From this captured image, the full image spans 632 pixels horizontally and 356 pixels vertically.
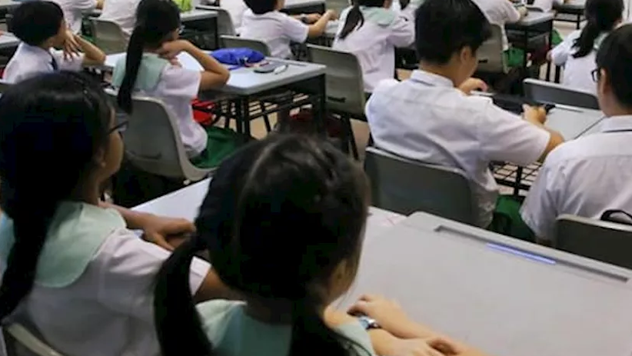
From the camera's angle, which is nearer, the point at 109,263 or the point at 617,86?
the point at 109,263

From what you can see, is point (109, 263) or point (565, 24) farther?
point (565, 24)

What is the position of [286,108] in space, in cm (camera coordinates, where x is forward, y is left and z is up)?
(333, 13, 32)

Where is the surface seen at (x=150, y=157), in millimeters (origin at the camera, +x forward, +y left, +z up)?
(2725, 609, 79)

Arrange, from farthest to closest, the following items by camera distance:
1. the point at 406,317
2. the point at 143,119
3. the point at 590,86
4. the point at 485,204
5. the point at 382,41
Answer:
1. the point at 382,41
2. the point at 590,86
3. the point at 143,119
4. the point at 485,204
5. the point at 406,317

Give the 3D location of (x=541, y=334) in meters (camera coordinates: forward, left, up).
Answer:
(1.09, -0.34, -0.24)

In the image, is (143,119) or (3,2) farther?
(3,2)

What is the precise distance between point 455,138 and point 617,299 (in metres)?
0.85

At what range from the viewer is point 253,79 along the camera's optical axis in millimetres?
3022

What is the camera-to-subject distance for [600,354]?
1.03 metres

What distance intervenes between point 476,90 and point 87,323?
62.1 inches

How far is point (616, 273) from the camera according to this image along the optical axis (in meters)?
1.25

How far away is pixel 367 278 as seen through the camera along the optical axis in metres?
1.27

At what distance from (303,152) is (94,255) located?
491 mm

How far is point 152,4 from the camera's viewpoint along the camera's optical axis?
265cm

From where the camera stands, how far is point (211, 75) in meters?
2.91

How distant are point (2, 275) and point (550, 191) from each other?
1201mm

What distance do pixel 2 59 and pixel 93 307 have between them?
3.65m

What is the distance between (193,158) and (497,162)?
4.25ft

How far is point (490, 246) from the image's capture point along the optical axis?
4.52ft

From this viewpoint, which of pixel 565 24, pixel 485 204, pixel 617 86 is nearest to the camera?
pixel 617 86

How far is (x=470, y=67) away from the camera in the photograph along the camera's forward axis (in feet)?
6.79

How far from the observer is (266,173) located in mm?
803
